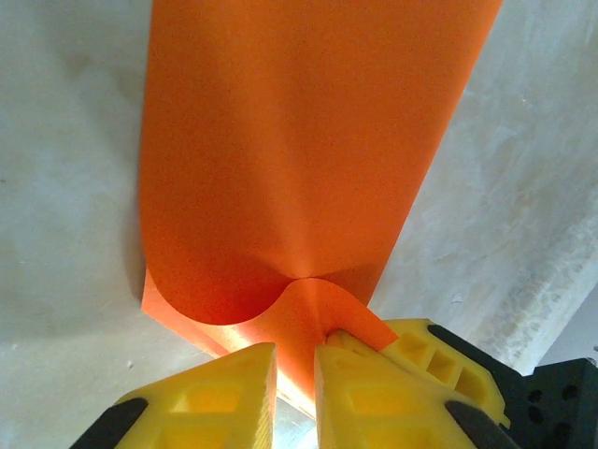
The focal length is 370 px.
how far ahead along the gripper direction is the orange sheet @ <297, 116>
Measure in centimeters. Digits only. 2.7
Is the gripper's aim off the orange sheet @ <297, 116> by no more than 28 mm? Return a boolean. False
